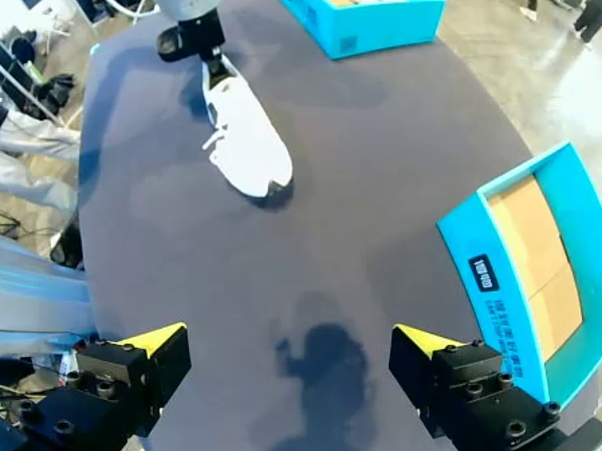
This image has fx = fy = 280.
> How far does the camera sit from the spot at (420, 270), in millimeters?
419
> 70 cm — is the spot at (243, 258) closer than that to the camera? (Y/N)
Y.
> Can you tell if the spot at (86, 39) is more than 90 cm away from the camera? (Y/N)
Y.
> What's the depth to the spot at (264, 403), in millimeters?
373
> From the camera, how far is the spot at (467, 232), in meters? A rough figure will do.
0.35
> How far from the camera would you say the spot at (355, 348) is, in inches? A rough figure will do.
15
